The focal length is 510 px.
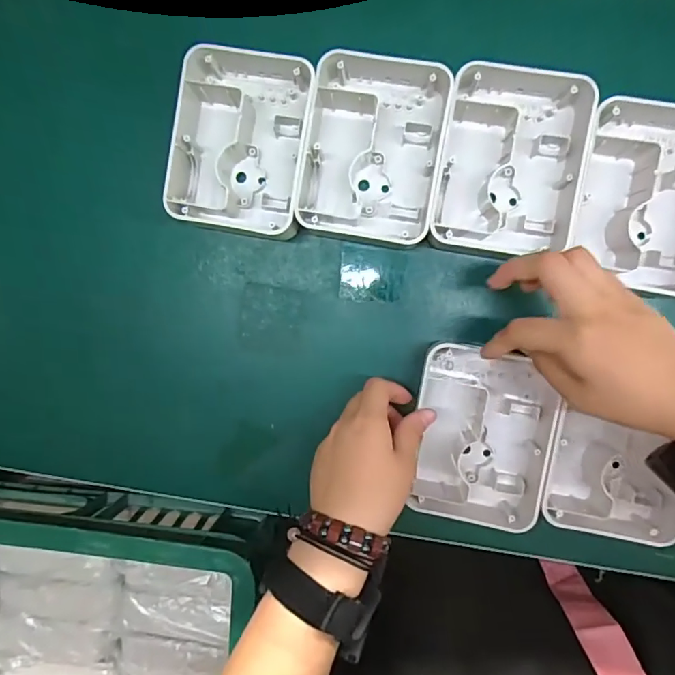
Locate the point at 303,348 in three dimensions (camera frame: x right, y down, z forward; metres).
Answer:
(-0.028, 0.009, 0.423)

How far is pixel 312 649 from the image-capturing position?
0.288m

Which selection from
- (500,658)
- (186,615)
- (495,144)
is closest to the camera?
(500,658)

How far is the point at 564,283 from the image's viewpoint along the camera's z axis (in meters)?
0.292

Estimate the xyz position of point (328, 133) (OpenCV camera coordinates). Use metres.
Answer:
(-0.007, -0.159, 0.401)

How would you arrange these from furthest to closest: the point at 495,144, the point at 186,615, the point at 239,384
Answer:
1. the point at 186,615
2. the point at 239,384
3. the point at 495,144

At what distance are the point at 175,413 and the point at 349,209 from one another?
22.9 centimetres

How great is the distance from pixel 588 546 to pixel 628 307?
0.616ft

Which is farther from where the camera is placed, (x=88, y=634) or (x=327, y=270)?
(x=88, y=634)

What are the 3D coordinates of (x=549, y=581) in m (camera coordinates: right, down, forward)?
(0.181, 0.209, 0.440)

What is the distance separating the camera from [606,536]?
0.371m

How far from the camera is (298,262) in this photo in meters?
0.420

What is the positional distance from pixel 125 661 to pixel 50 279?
376mm

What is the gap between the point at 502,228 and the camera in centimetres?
39.1

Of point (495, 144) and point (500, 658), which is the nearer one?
point (500, 658)

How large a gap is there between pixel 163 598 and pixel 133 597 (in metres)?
0.035

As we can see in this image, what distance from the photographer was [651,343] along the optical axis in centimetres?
27.0

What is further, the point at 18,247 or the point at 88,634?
the point at 88,634

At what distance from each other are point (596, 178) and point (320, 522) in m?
0.319

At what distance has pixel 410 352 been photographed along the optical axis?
42.0cm

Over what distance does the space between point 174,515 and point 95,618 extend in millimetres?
162

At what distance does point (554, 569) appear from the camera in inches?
18.09

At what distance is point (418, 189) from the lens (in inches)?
15.58
